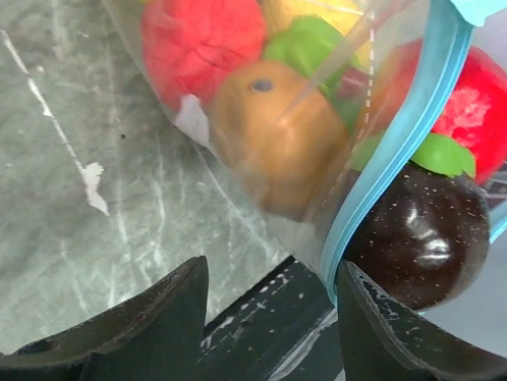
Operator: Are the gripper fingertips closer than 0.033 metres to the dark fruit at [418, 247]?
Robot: no
